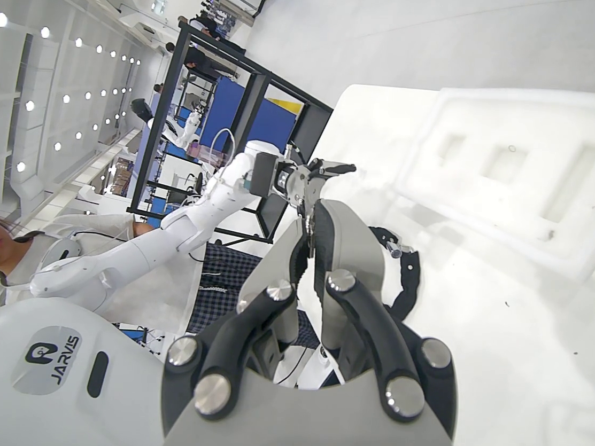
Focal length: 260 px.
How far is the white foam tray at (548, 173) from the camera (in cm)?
32.4
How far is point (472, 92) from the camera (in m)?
0.398
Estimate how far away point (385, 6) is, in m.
1.785
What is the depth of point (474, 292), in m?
0.363
